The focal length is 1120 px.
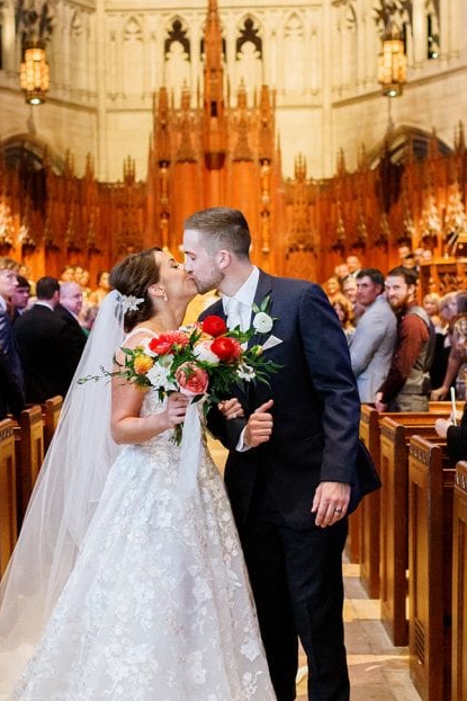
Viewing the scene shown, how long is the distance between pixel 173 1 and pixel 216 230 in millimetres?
18426

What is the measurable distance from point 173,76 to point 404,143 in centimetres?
453

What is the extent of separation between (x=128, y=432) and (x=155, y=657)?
0.65 m

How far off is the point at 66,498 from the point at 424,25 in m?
16.0

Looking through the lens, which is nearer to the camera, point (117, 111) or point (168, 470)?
point (168, 470)

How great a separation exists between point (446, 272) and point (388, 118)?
26.4 ft

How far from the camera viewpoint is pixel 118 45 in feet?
67.5

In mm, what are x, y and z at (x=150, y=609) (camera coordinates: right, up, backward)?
(-237, -736, -3190)

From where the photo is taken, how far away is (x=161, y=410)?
133 inches

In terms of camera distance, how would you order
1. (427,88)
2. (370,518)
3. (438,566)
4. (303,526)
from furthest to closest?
(427,88)
(370,518)
(438,566)
(303,526)

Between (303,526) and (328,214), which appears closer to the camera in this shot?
(303,526)

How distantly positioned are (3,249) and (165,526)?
1383 centimetres

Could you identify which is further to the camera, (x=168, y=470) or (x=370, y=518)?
(x=370, y=518)

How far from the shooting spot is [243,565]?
3.38 metres

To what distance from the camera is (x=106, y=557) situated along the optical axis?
332cm

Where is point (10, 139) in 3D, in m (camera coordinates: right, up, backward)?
(-3.74, 3.54, -18.71)

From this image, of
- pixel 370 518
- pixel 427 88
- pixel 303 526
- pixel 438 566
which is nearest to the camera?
pixel 303 526

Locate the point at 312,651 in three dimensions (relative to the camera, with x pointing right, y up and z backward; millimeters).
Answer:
(228, -874, -3269)

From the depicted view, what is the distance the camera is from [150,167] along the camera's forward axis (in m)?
18.6

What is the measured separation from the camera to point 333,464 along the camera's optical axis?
3.12 metres

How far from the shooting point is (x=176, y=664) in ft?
10.4

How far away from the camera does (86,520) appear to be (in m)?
3.93

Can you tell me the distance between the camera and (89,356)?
3.99 meters
